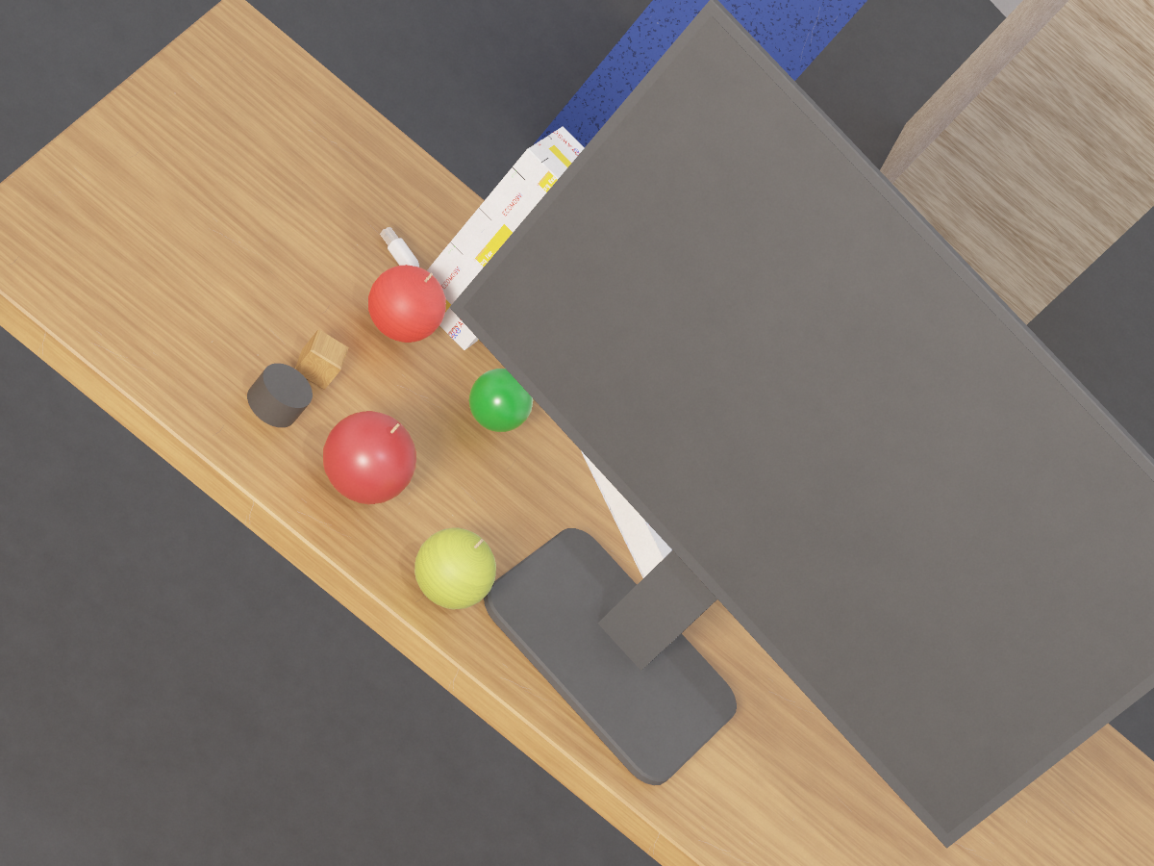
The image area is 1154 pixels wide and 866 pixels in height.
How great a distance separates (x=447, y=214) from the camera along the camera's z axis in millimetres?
2461

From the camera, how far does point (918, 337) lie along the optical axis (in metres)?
1.944

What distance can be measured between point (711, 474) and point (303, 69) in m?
0.660

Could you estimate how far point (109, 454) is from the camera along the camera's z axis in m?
2.989

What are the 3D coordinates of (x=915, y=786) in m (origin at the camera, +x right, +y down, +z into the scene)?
(0.275, 0.287, 2.086)

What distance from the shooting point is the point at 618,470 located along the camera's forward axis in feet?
6.968

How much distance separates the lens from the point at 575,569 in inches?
87.79

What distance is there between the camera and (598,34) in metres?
4.221

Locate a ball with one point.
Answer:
(499, 401)

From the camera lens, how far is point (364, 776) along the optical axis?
2911 mm

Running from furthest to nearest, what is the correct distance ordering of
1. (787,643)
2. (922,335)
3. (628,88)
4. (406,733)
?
(628,88), (406,733), (787,643), (922,335)

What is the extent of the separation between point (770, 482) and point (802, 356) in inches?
4.52

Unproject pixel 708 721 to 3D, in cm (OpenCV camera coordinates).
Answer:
(11.3, 24.7, 220.7)

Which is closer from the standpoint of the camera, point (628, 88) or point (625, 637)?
point (625, 637)

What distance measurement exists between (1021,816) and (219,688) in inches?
37.03

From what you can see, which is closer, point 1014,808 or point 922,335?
point 922,335

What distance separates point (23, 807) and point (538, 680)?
739mm

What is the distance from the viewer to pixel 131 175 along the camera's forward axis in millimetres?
2227

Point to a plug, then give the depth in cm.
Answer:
(398, 248), 236.2 cm
